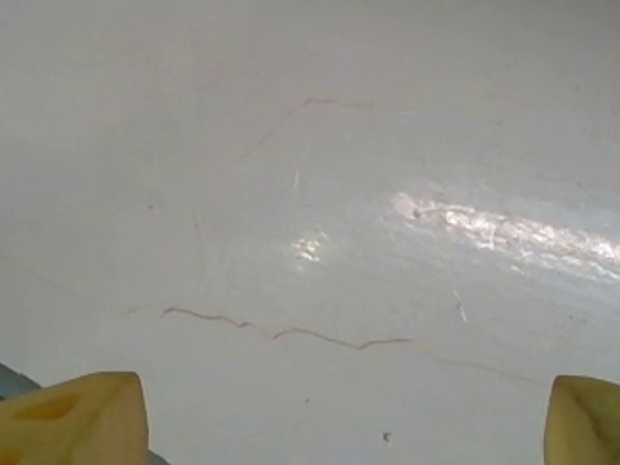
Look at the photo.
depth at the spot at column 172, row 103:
22 centimeters
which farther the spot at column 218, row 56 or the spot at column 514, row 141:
the spot at column 218, row 56
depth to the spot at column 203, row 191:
22 centimeters
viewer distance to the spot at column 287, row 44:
19 centimeters
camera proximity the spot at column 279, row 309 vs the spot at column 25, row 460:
the spot at column 25, row 460
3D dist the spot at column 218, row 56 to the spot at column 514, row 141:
9 centimeters
